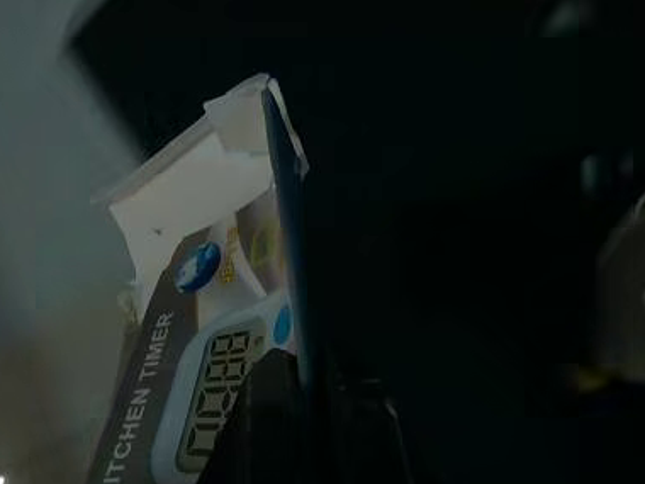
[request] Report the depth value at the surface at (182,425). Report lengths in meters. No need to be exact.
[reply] 0.13 meters
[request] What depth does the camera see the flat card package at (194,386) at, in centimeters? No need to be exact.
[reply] 14 centimeters
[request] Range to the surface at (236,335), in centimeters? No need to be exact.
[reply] 15 centimeters
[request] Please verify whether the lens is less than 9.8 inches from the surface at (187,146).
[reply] yes
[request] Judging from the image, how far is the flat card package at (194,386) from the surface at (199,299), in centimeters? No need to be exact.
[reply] 3 centimeters
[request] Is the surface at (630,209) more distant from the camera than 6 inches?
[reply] yes
